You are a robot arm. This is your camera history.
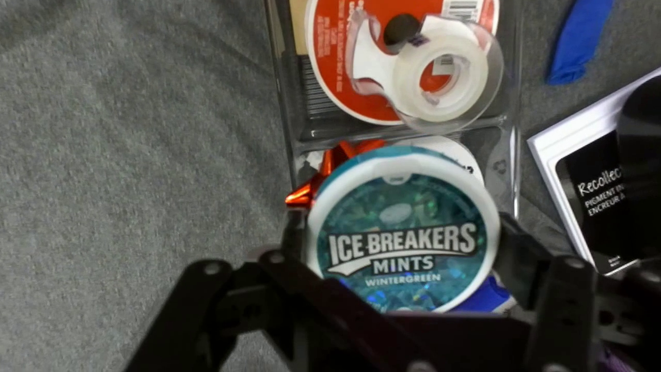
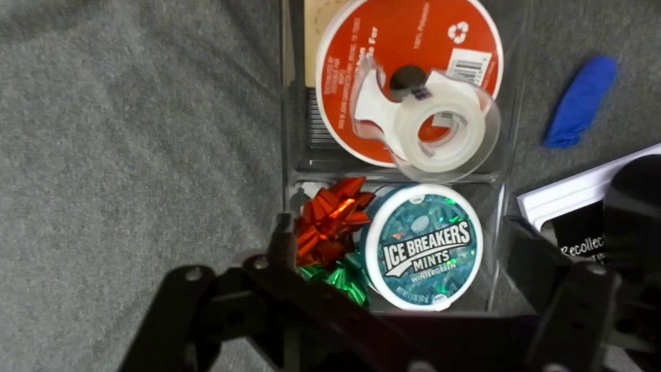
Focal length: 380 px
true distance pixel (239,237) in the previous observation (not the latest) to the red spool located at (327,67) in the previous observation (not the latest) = 14.8 cm.
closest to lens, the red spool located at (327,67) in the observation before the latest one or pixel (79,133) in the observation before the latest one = The red spool located at (327,67) in the observation before the latest one.
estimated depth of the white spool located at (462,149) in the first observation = 24.0 cm.
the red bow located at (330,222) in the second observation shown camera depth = 22.3 cm.
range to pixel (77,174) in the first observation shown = 26.5 cm.
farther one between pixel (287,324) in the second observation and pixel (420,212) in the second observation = Pixel (420,212) in the second observation.
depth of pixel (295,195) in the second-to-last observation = 20.0 cm.
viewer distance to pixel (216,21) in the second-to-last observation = 23.9 cm.
